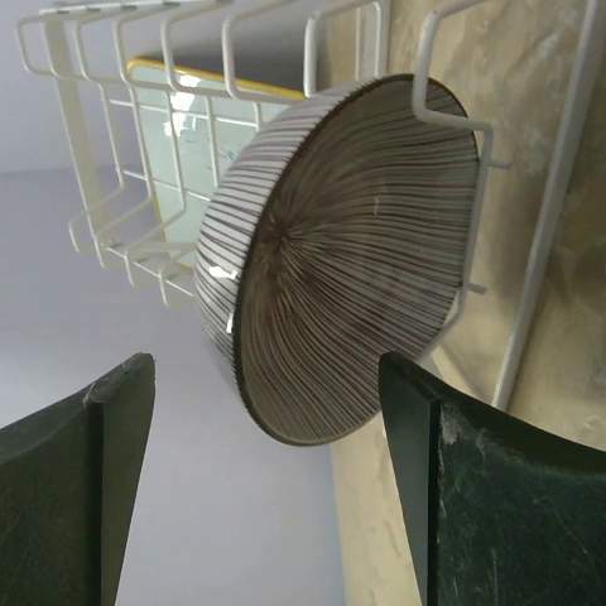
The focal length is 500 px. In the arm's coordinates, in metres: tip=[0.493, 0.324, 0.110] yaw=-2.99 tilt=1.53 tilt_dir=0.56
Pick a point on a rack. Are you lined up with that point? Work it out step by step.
Rack: at (153, 268)
Going straight down, the gripper lands at: (561, 347)
Error right in the picture ≈ -0.096 m
Error up in the picture ≈ -0.170 m (as if seen from straight overhead; perspective puts the point's pixel above the landing spot)
Picture right, in the arm's axes = (cos(yaw), sin(yaw)) = (cos(-2.99), sin(-2.99)) = (-0.989, -0.151)
Picture up, in the arm's axes = (-sin(yaw), cos(yaw)) = (0.151, -0.989)
Move = error right × picture right + error up × picture up = -0.096 × (-0.989, -0.151) + (-0.170) × (0.151, -0.989) = (0.069, 0.183) m
New position = tip + move = (0.493, 0.324) + (0.069, 0.183) = (0.562, 0.507) m
Distance to move = √(0.069² + 0.183²) = 0.196 m
Lined up (within 0.02 m)? 0.196 ≥ 0.02, so no
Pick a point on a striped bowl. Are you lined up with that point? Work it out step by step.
Striped bowl: at (335, 232)
Going straight down, the gripper lands at: (561, 347)
Error right in the picture ≈ -0.045 m
Error up in the picture ≈ -0.009 m (as if seen from straight overhead; perspective puts the point's pixel above the landing spot)
Picture right, in the arm's axes = (cos(yaw), sin(yaw)) = (cos(-2.99), sin(-2.99)) = (-0.989, -0.151)
Picture up, in the arm's axes = (-sin(yaw), cos(yaw)) = (0.151, -0.989)
Move = error right × picture right + error up × picture up = -0.045 × (-0.989, -0.151) + (-0.009) × (0.151, -0.989) = (0.043, 0.016) m
New position = tip + move = (0.493, 0.324) + (0.043, 0.016) = (0.536, 0.340) m
Distance to move = √(0.043² + 0.016²) = 0.046 m
Lined up (within 0.02 m)? 0.046 ≥ 0.02, so no
